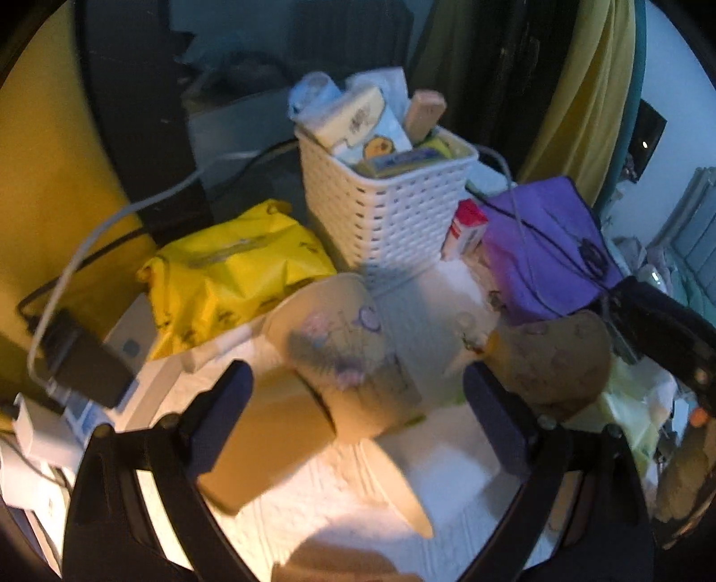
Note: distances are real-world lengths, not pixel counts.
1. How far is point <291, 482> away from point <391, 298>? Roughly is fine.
Roughly 16 centimetres.
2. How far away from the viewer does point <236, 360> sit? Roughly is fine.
Roughly 10 centimetres.
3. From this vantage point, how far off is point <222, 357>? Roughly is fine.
Roughly 18 centimetres.
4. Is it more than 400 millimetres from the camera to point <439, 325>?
No.
